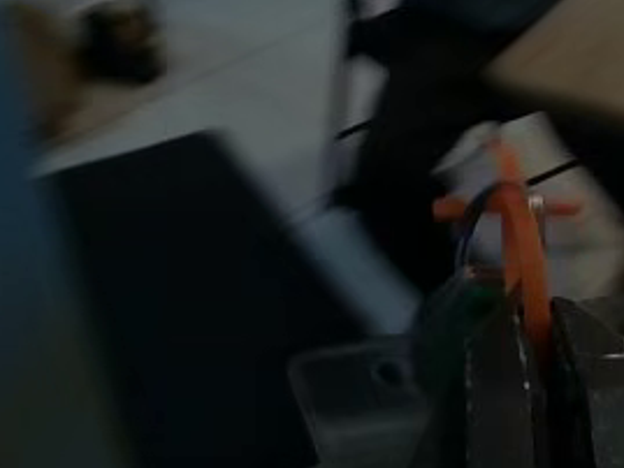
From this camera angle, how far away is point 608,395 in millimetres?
82

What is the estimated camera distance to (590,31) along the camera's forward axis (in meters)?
0.723

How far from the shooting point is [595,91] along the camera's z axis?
2.117 feet

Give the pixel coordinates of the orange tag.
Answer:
(511, 216)

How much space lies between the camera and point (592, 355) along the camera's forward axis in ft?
0.292

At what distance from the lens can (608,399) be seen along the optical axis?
0.082 m
